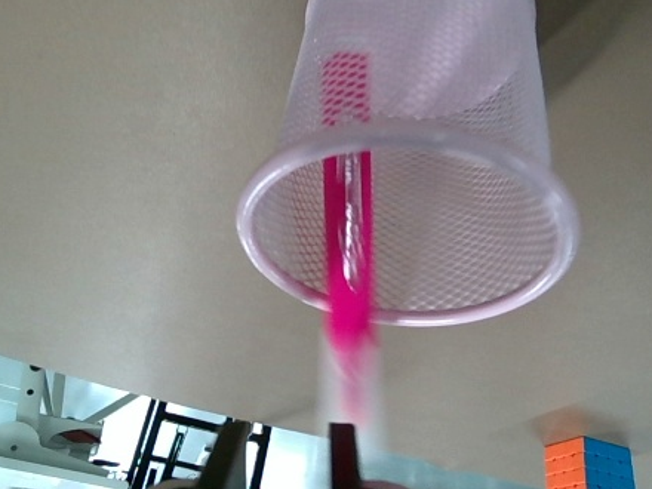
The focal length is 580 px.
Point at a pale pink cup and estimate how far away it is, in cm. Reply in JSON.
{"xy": [436, 71], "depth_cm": 13.3}
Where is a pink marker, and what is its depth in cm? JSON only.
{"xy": [347, 249], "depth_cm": 16.8}
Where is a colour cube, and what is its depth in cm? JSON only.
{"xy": [589, 471], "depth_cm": 56.6}
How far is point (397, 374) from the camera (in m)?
0.495
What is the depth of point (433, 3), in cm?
14.6
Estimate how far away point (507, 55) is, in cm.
14.1
